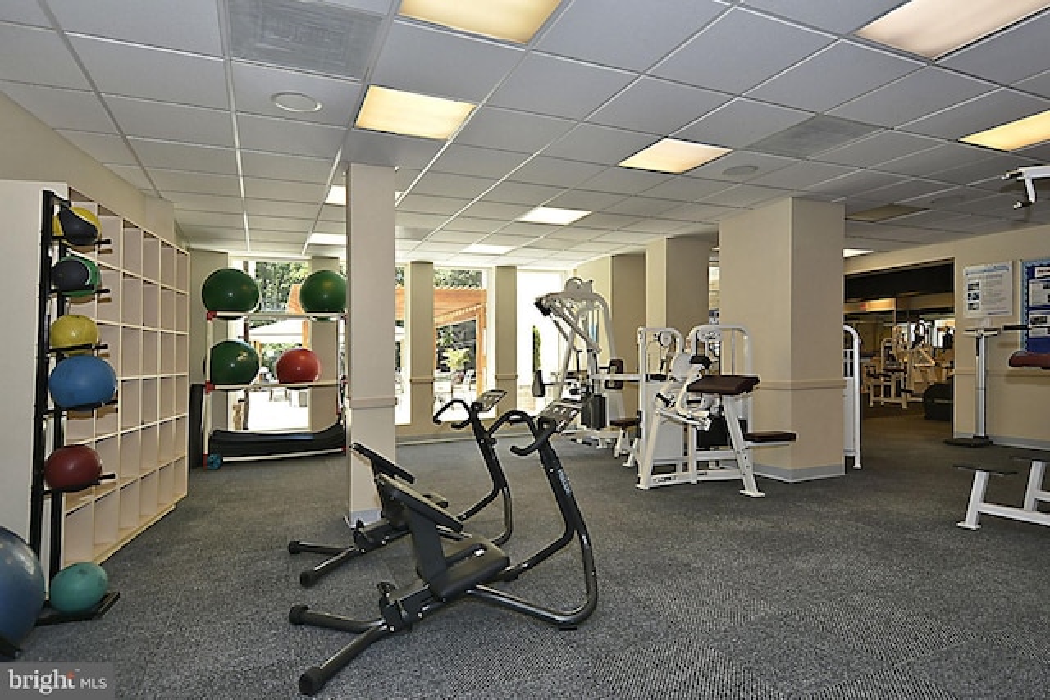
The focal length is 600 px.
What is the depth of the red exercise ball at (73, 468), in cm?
291.8
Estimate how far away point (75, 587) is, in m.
2.873
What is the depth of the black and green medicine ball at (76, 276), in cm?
297.9
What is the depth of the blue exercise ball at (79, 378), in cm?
290.4
